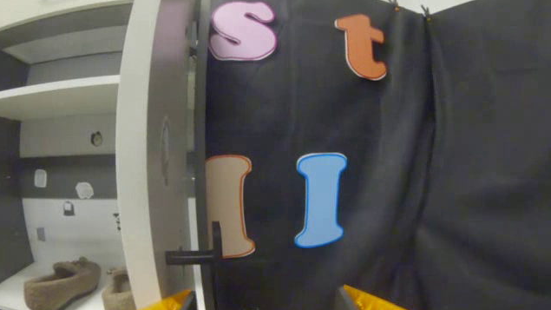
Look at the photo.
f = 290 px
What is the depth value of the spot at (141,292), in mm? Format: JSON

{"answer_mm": 119}

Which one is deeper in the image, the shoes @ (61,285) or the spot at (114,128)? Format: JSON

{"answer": "spot at (114,128)"}

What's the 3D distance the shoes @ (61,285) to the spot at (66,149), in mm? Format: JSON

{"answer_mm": 366}

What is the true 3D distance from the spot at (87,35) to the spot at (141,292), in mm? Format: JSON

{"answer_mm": 549}

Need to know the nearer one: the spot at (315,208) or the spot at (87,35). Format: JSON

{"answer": "spot at (87,35)"}

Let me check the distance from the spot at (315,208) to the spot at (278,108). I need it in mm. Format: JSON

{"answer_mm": 301}

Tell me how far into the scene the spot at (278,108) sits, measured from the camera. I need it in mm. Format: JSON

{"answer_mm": 671}

